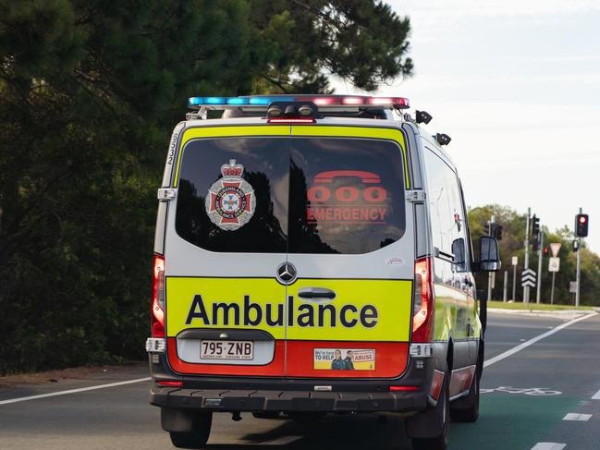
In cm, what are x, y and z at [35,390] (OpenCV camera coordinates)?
(-305, 191, 1509)

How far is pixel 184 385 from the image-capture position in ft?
30.7

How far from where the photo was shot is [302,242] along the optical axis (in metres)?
9.33

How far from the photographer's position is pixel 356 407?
911 cm

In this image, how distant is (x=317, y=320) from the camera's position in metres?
9.27

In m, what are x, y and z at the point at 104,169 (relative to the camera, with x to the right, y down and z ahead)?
(-3.34, -0.95, 22.31)

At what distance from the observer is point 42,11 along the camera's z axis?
15.3 metres

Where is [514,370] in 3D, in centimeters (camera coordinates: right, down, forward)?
(340, 231, 2072)

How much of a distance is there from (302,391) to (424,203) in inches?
62.3

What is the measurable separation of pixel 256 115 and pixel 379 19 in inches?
776

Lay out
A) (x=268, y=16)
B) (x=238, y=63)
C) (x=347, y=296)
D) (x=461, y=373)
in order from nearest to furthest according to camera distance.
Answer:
(x=347, y=296)
(x=461, y=373)
(x=238, y=63)
(x=268, y=16)

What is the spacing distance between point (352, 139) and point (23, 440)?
12.0ft

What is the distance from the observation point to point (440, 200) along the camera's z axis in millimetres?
10500

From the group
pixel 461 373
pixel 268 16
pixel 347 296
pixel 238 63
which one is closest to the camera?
pixel 347 296

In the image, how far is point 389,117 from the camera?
9.78 m

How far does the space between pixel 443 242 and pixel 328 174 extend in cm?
140

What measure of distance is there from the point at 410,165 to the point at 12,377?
897 centimetres

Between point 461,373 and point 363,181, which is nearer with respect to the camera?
point 363,181

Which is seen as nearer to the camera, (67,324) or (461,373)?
(461,373)

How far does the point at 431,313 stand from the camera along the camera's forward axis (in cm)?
925

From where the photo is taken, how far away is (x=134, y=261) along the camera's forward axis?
22828 millimetres

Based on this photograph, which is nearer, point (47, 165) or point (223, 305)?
point (223, 305)

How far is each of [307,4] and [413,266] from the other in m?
20.4
